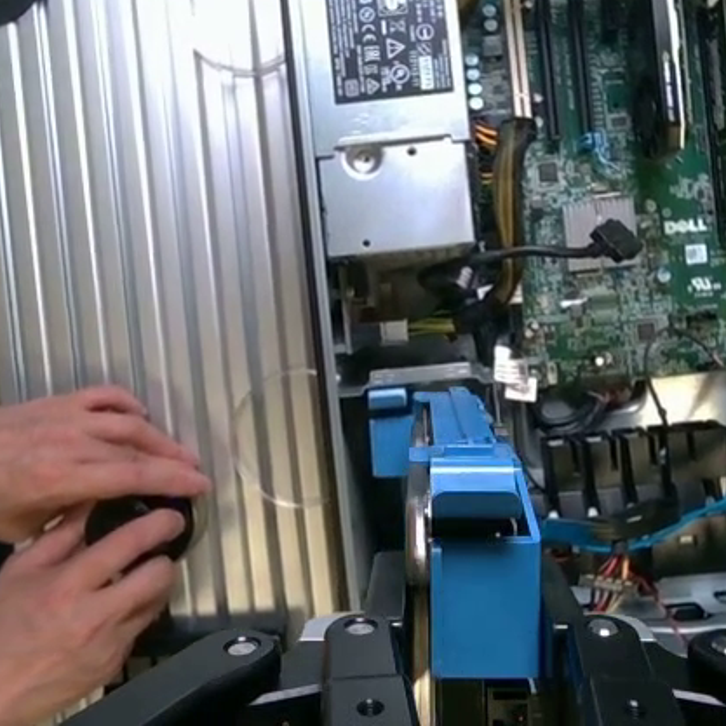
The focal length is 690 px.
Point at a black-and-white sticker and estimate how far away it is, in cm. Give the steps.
Location: (387, 4)
Edges: (330, 28), (448, 17)
Apparent size = √((448 - 330)² + (28 - 17)²) = 119 px
True size ≈ 5.0 cm
Depth = focal length · true size / apparent size = 690 · 5.0 / 119 = 29.0 cm
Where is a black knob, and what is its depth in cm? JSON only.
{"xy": [108, 516], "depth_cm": 41.9}
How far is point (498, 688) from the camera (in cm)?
11.8
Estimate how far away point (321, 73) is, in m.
0.289
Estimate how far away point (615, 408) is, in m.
0.447
